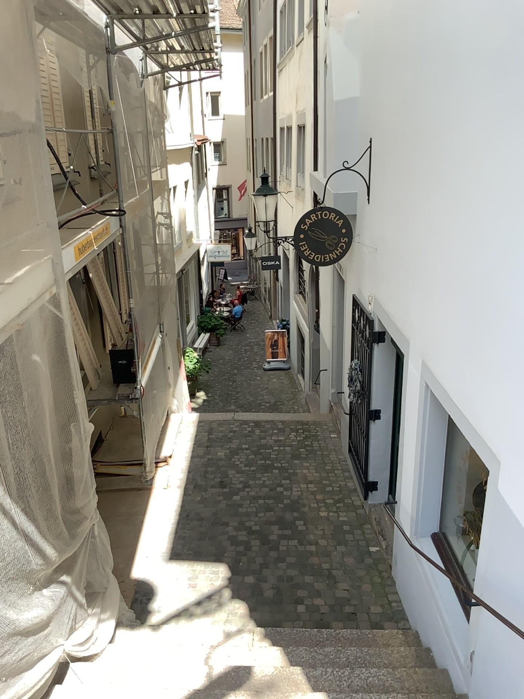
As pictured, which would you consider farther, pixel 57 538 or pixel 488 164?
pixel 57 538

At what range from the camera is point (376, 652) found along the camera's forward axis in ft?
13.0

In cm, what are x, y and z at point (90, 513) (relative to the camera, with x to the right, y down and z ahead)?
(-130, 124, 436)

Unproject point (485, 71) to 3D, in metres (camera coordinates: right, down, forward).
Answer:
(1.03, -1.28, 2.69)

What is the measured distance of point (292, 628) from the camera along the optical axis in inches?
173

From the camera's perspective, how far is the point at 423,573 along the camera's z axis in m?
4.24

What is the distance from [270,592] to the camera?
485cm

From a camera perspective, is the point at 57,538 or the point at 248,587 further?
the point at 248,587

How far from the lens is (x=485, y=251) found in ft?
9.16

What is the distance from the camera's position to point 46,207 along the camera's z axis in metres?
3.22

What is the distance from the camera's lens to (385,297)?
16.4 feet

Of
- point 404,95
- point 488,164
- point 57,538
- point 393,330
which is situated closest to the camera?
point 488,164

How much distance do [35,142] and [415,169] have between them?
7.81 ft

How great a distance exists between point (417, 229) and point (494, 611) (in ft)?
7.65

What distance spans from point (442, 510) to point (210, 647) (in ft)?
6.25

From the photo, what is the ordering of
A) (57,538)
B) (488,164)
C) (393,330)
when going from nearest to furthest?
(488,164), (57,538), (393,330)

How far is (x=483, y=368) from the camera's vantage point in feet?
9.53

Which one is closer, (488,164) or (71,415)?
(488,164)

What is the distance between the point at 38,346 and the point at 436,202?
96.0 inches

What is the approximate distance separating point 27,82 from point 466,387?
8.93 feet

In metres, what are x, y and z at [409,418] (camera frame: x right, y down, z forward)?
(1.15, 0.55, 4.57)

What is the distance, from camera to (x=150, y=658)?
12.7 feet

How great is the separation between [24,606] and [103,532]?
1807mm
